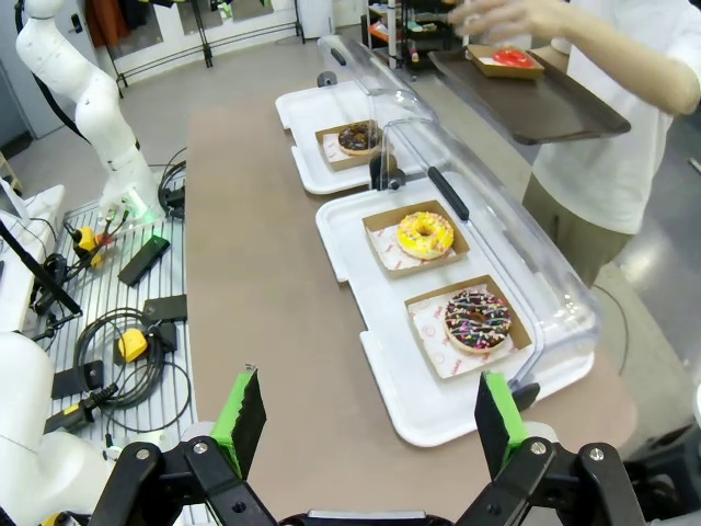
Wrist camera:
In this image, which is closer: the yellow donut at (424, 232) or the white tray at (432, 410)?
The white tray.

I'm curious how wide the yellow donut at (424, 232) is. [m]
About 0.090 m.

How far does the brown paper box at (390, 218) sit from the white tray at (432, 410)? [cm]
About 34.0 cm.

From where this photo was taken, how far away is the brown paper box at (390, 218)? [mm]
About 686 mm.

